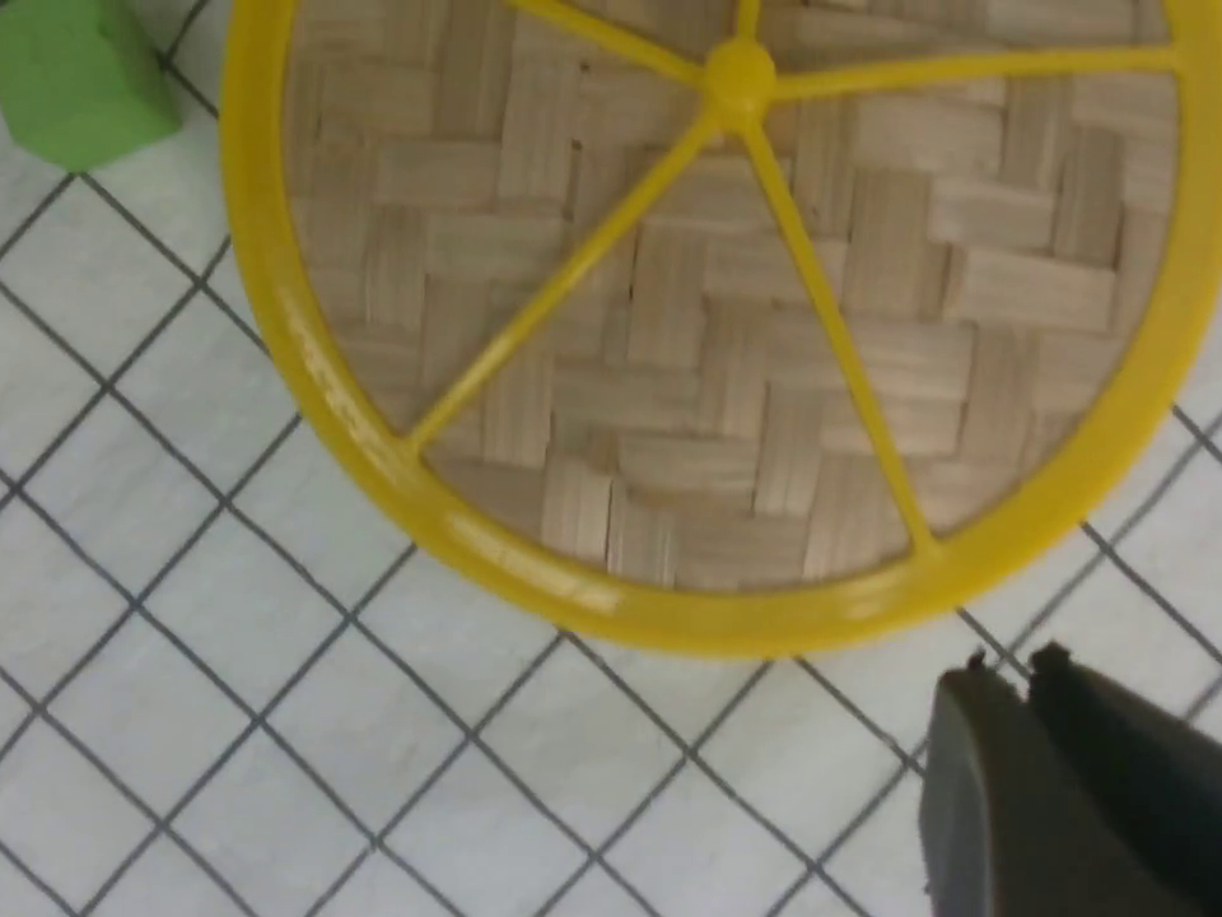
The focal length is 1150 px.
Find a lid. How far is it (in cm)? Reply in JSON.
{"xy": [731, 292], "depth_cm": 25.4}
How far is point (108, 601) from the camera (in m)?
0.340
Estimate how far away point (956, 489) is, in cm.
25.3
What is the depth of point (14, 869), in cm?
34.4
